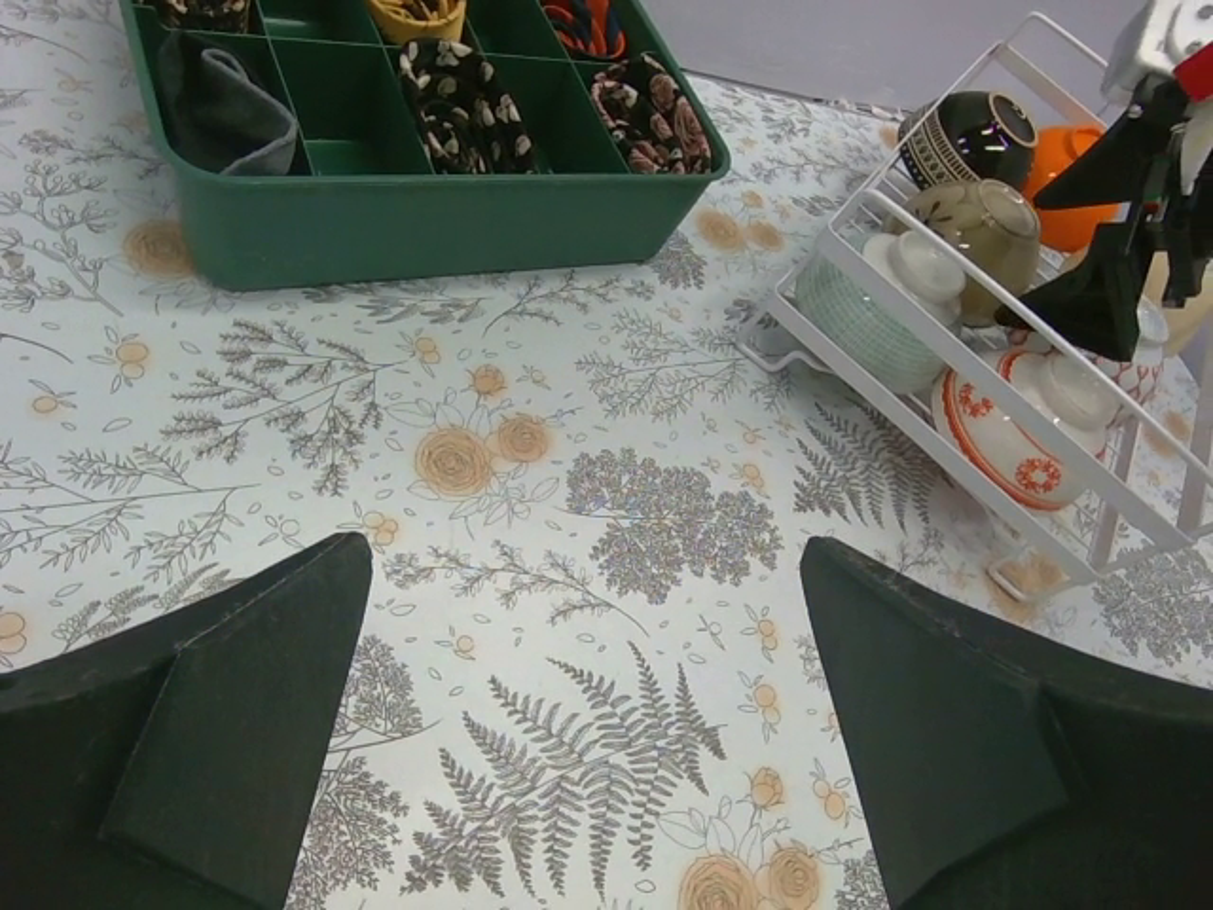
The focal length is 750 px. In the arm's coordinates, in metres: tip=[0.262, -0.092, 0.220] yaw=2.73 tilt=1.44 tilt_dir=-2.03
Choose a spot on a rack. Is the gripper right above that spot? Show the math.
Rack: pixel (948, 446)
Where the gripper would land: (408, 741)
Offset right in the picture ≈ 0.281 m
Offset up in the picture ≈ 0.176 m
Picture right, in the arm's axes = (cos(yaw), sin(yaw)) = (cos(2.73), sin(2.73)) = (-0.916, 0.400)
Picture up, in the arm's axes = (-sin(yaw), cos(yaw)) = (-0.400, -0.916)
Move = offset right × picture right + offset up × picture up = 0.281 × (-0.916, 0.400) + 0.176 × (-0.400, -0.916) = (-0.328, -0.049) m
Goal = tip + move = (0.262, -0.092) + (-0.328, -0.049) = (-0.066, -0.141) m
Distance to move = √((-0.328)² + (-0.049)²) = 0.332 m
Lined up (within 0.02 m)? 0.332 ≥ 0.02, so no
